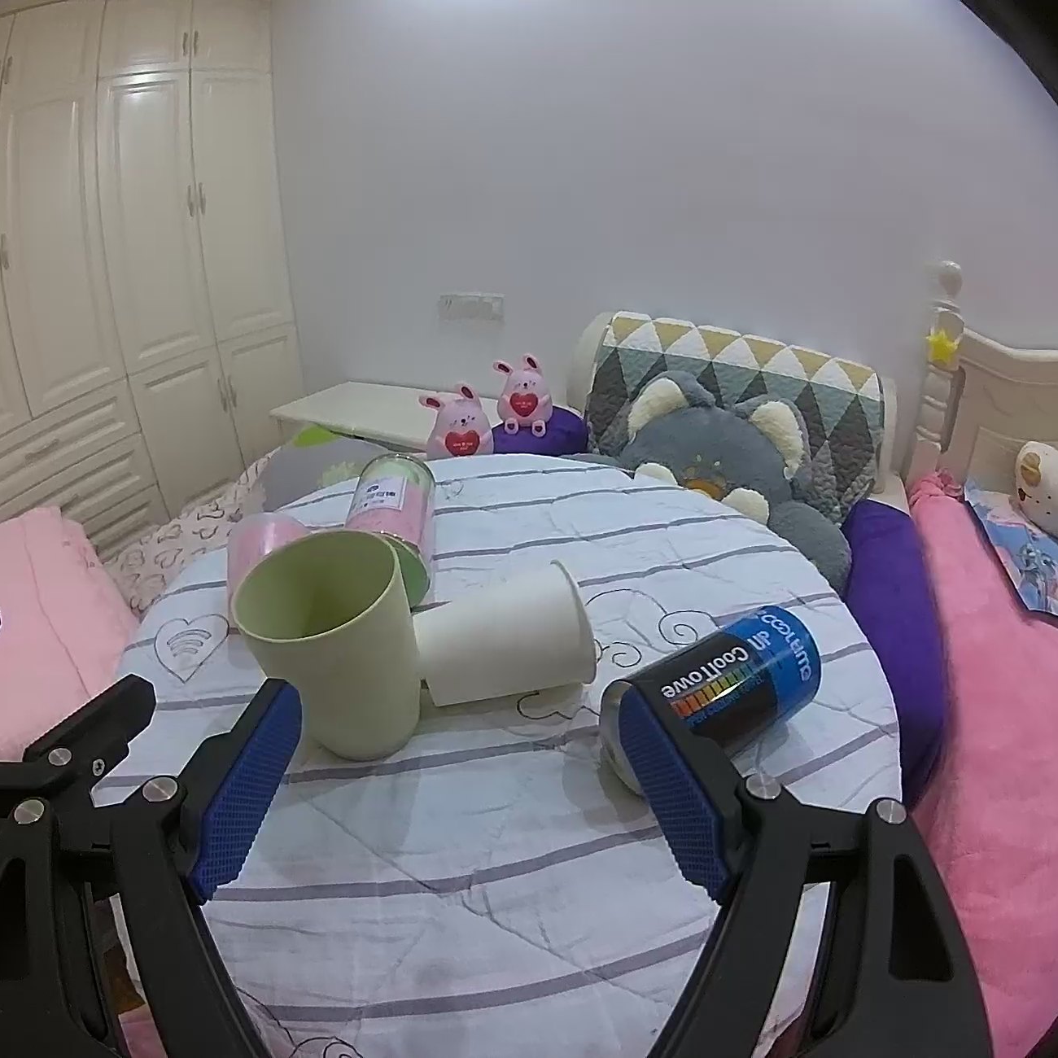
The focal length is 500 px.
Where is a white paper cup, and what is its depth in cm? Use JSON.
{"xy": [522, 633], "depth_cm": 25.2}
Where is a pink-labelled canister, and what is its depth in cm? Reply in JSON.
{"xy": [391, 504], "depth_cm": 34.9}
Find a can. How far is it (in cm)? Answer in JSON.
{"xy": [753, 674], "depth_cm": 20.1}
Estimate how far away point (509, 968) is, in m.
0.152
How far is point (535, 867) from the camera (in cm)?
19.2
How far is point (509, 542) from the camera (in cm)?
41.6
